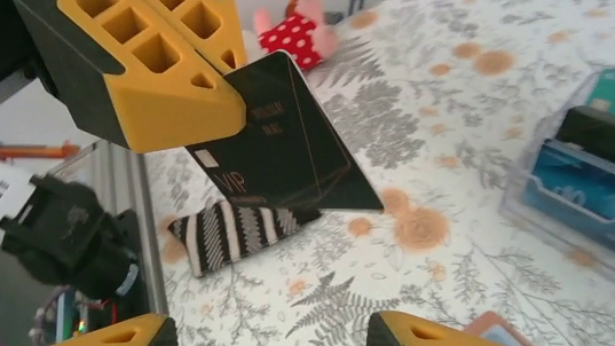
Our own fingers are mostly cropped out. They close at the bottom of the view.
What is the two-direction offset between the gripper axis and the black credit card at (281, 142) in millimetres? Right: 3 mm, up: 19 mm
In the left-right direction, how far is the holder at (498, 330) from the fingers in millimetres? Right: 159 mm
Range to the black credit card at (281, 142) in millimetres? ~138 mm
Looking down the gripper's axis, how far ahead of the tips is the holder at (498, 330) in millimetres? ~163 mm
